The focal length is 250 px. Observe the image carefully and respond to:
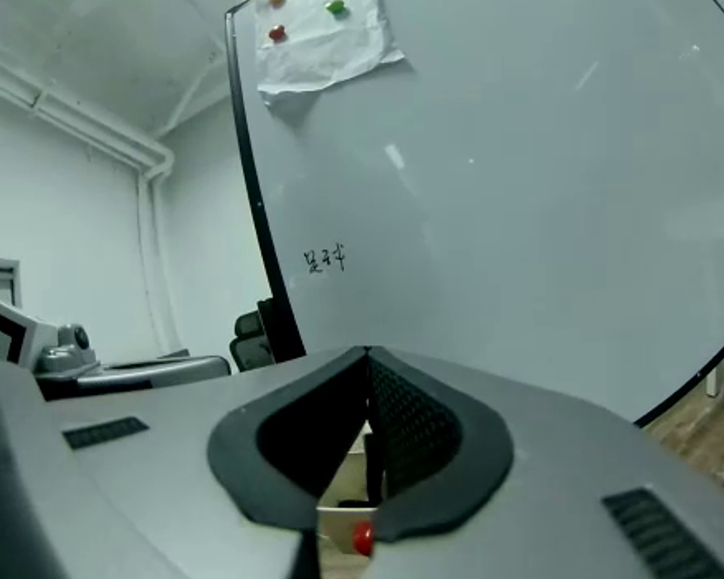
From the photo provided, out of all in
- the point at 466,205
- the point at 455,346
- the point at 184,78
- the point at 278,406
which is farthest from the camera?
the point at 184,78

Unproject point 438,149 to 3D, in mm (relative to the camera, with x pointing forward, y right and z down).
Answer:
(232, 83, -147)

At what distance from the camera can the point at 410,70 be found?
222mm

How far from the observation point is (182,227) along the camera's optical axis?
2.080 meters

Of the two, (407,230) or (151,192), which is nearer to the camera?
(407,230)

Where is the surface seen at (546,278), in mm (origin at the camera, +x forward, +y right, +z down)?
(226, 191, -3)

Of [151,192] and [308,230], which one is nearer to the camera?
[308,230]

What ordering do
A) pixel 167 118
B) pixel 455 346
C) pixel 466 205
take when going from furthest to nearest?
1. pixel 167 118
2. pixel 455 346
3. pixel 466 205

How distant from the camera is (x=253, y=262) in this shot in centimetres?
203.6

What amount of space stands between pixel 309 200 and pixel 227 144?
98.29 inches

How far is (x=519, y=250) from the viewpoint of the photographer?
22.9 cm

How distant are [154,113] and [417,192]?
3.244 meters

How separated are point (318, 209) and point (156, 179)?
2888 mm

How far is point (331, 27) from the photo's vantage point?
23.2cm

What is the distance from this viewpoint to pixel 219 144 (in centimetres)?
201.3

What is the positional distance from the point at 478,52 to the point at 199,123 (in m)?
3.000

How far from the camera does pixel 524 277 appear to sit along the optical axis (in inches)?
9.11

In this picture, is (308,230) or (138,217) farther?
(138,217)

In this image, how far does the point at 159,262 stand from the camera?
6.680 ft

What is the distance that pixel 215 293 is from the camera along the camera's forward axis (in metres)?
2.074

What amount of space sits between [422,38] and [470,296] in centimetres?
32.5

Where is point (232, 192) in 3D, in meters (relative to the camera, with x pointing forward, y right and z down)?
(2.024, -1.203, -0.837)

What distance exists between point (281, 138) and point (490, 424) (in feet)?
1.103
